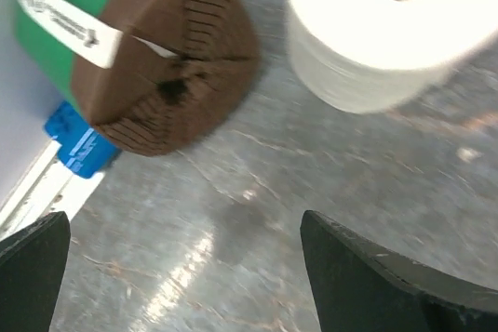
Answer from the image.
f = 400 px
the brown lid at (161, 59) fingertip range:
4 in
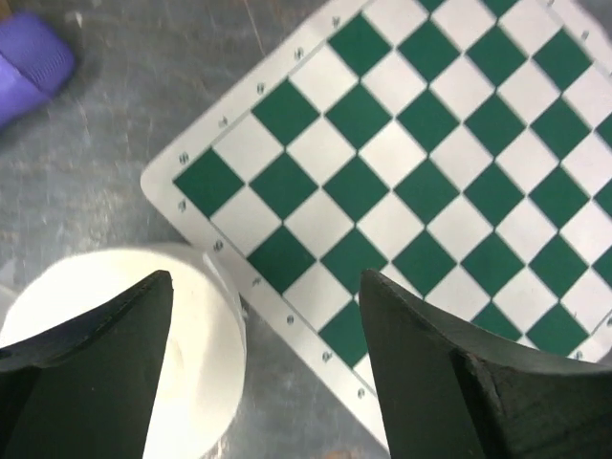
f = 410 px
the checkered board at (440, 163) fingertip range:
8 in
